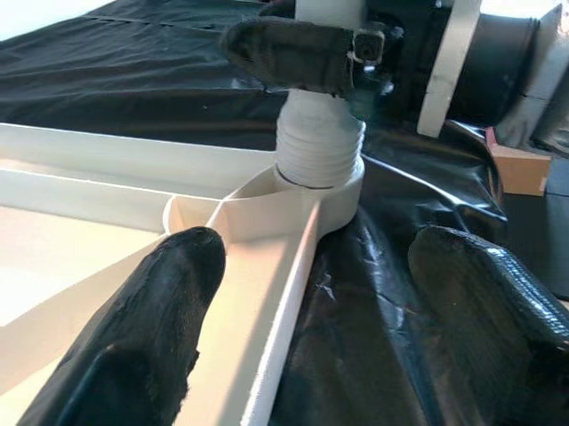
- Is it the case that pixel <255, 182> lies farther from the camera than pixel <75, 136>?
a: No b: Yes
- a: No
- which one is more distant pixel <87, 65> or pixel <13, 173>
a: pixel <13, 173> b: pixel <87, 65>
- b: pixel <87, 65>
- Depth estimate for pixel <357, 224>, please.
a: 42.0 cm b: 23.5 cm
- b: 23.5 cm
